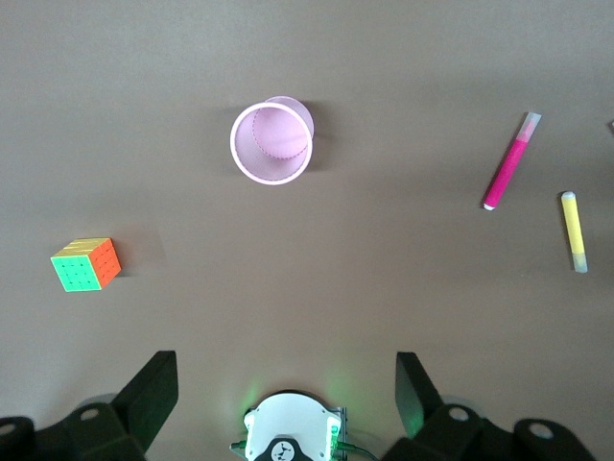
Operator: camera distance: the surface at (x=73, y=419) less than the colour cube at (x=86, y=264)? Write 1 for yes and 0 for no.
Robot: 1
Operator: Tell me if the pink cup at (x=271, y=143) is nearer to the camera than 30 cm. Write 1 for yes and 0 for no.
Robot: 0
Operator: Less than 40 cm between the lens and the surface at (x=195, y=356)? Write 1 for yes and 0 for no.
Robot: 0
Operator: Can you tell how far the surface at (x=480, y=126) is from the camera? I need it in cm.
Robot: 47.4 cm
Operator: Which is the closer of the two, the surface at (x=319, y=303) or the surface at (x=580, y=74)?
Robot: the surface at (x=580, y=74)
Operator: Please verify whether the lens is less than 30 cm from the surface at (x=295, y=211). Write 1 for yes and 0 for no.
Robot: 0
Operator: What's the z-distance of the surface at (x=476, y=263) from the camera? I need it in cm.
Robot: 55.9 cm
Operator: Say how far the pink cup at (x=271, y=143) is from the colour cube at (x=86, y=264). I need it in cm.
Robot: 32.0 cm
